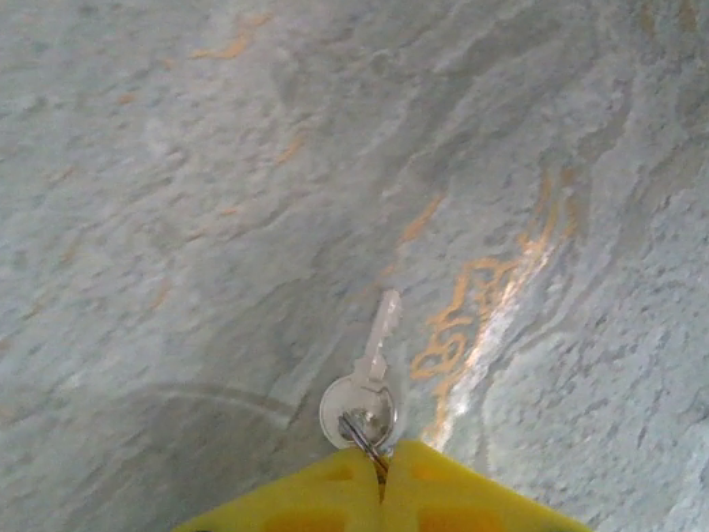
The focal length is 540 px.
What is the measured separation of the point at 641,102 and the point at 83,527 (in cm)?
13.5

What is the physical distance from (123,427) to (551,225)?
0.089m

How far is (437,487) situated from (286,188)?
2.25 inches

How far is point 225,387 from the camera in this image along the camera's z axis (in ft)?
0.319

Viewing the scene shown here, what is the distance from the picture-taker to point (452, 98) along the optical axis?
10.4 cm

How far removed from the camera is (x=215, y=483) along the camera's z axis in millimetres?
97

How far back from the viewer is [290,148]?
0.099 meters

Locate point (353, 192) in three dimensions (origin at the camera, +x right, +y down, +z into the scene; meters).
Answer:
(0.000, -0.014, 0.101)

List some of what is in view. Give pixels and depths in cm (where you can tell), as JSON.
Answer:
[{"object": "small silver key", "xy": [369, 361], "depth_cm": 10.1}, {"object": "marbled tabletop", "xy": [136, 155], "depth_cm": 9.5}, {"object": "key ring", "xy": [355, 434]}]

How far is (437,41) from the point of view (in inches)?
4.06

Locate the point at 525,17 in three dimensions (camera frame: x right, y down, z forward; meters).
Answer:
(0.034, -0.050, 0.106)

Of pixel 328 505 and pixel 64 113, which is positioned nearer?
pixel 328 505

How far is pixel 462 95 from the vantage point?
4.09 inches

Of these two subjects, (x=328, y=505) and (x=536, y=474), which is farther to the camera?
(x=536, y=474)

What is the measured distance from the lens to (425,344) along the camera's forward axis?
10.3 centimetres

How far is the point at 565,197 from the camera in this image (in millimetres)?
107
